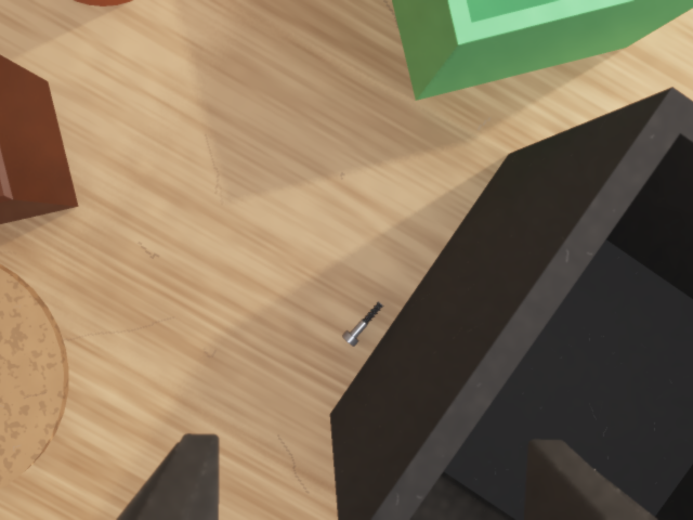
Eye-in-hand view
I'm trying to figure out if the point at [592, 206] or the bolt at pixel [361, 326] is closer to the camera. Which?
Answer: The point at [592, 206].
I'm trying to figure out if the point at [680, 10] or the point at [597, 333] is closer to the camera. Which?
Answer: The point at [680, 10].
how far away is the bin at pixel [612, 351] from the camera in this shot
Answer: Around 7.8 inches.
Need depth of the point at [615, 234] from the camera.
Answer: Around 7.3 inches.
What's the distance to the point at [255, 438] from the camera position?
Answer: Around 7.7 inches.
I want to know how far the point at [571, 52] is from the point at [597, 333].
Answer: Around 3.6 inches.
